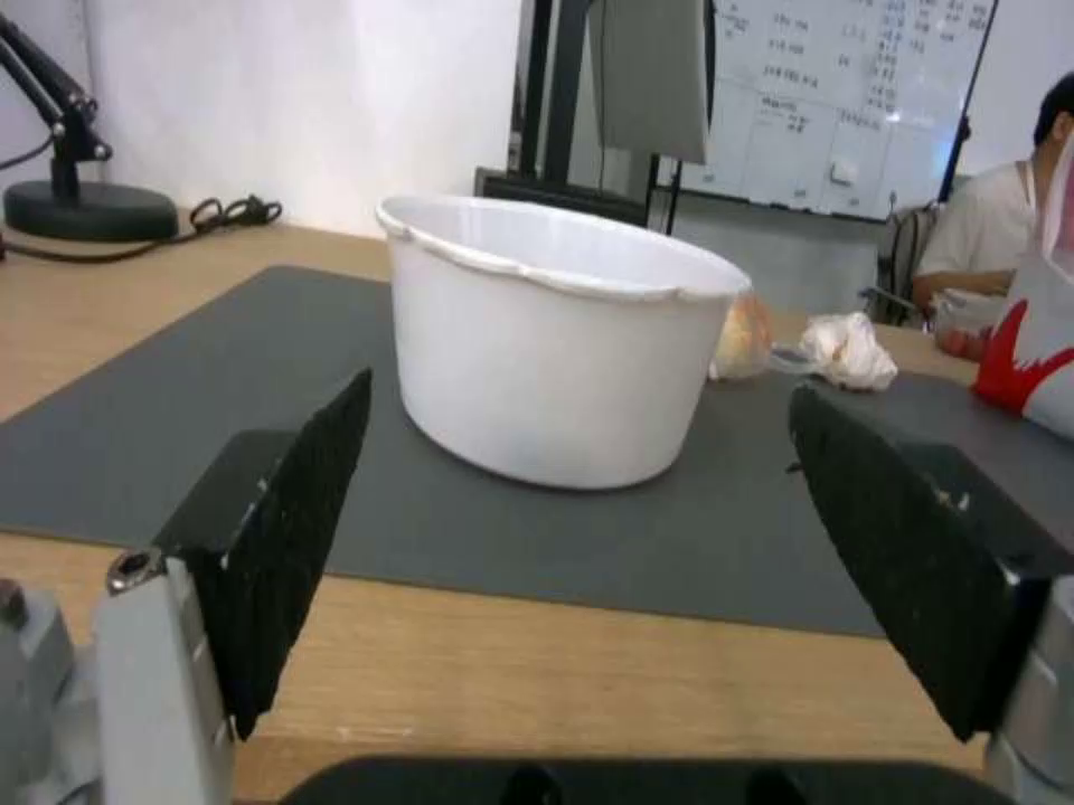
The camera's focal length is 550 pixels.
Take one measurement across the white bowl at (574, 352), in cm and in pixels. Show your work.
True size ≈ 17.1 cm
Edge pixels: (393, 307), (703, 384)
Apparent size = √((703 − 393)² + (384 − 307)²) = 319 px
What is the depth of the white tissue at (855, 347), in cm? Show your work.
True size ≈ 6.1 cm
Edge pixels: (822, 373), (874, 333)
Apparent size = √((874 − 822)² + (373 − 333)²) = 66 px
Distance = focal length × true size / apparent size = 550 × 6.1 / 66 = 50.8 cm
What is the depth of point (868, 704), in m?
0.207
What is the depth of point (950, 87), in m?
2.794
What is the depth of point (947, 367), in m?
0.691
